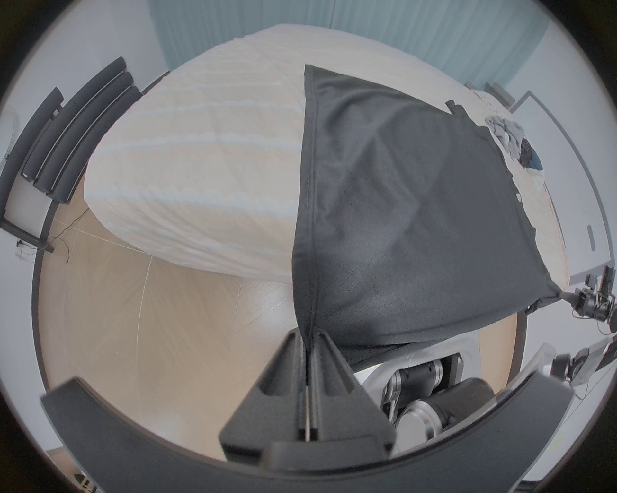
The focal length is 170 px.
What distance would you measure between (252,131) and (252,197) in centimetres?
9.0

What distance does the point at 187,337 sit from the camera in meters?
0.456

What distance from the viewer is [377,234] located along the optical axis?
0.143 meters

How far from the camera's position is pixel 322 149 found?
6.12 inches

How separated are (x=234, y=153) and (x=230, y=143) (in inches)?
0.68

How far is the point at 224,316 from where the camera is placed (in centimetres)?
49.4

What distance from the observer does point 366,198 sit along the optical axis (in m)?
0.149

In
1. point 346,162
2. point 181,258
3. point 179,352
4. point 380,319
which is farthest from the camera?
point 179,352

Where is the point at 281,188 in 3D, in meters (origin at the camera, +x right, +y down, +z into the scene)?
(-0.026, -0.058, 0.158)

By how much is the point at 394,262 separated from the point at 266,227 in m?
0.129

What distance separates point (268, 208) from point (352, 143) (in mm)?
114

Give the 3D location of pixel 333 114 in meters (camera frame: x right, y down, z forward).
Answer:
(0.030, -0.161, 0.169)

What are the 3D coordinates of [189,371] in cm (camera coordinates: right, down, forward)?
(-42.0, 43.8, 42.0)

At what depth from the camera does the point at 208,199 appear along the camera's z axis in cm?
15.5

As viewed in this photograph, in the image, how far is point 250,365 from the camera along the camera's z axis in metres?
0.461

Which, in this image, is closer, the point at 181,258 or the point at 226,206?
the point at 226,206

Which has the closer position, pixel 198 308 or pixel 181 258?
pixel 181 258

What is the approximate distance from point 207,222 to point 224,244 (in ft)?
0.146

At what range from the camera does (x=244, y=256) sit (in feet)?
0.774

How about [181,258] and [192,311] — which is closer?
[181,258]

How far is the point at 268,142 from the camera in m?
0.166

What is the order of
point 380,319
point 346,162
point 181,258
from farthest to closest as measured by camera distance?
point 181,258
point 346,162
point 380,319

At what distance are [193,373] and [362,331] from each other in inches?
25.77
